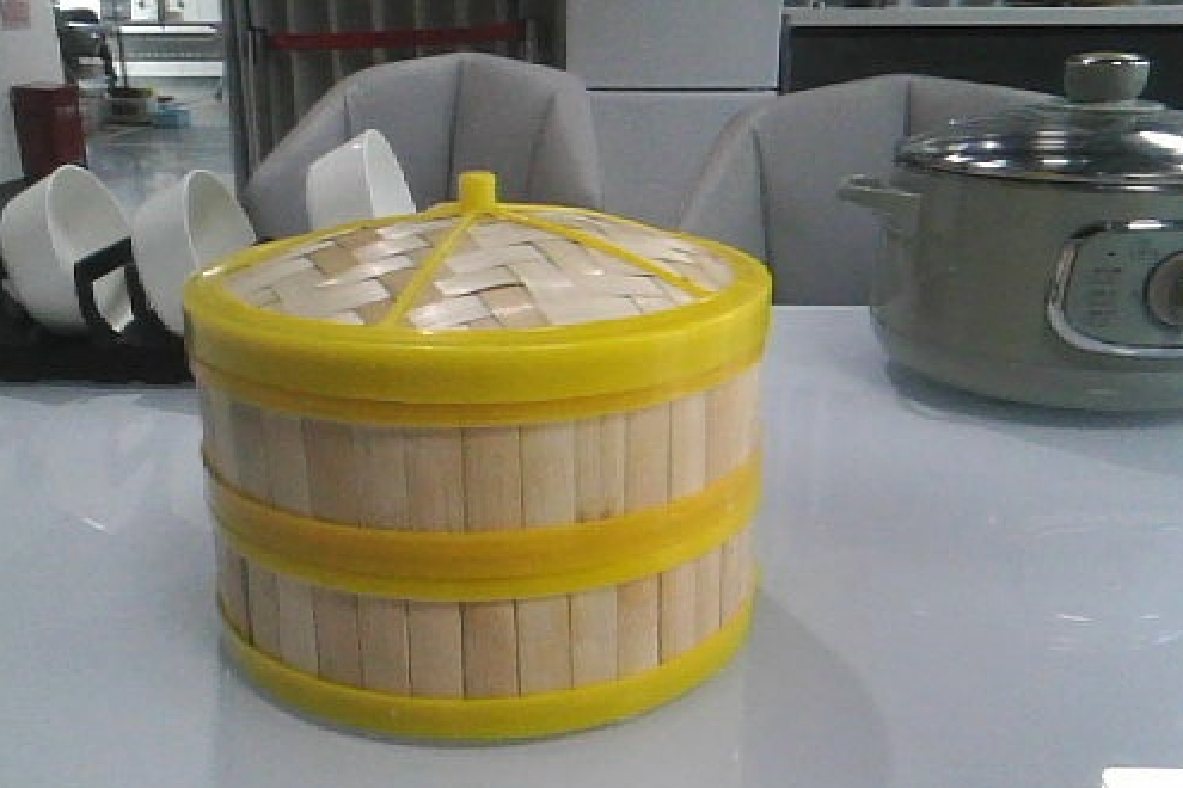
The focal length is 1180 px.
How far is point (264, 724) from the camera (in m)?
0.42
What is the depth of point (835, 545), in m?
0.55
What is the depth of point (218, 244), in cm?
82.7
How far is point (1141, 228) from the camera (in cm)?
62.5
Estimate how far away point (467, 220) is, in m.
0.43
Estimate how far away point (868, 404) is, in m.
0.74
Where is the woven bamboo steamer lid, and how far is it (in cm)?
(476, 302), 37.8 cm
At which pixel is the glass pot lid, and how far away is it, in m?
(1107, 127), 0.696 m
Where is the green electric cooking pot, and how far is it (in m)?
(1110, 249), 0.628 m
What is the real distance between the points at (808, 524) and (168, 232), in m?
0.44
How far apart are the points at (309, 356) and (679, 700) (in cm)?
17.8
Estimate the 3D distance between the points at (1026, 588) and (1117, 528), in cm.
8.8
